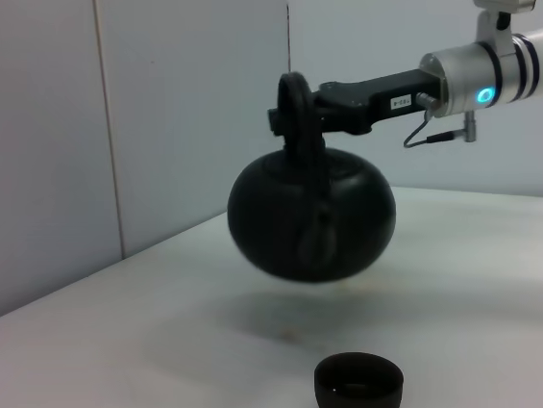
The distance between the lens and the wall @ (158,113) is 67.2 centimetres.
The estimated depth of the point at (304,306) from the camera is 50.6 centimetres.
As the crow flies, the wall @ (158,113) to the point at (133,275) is 19.3 centimetres.
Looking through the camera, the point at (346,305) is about 50.4 centimetres away.
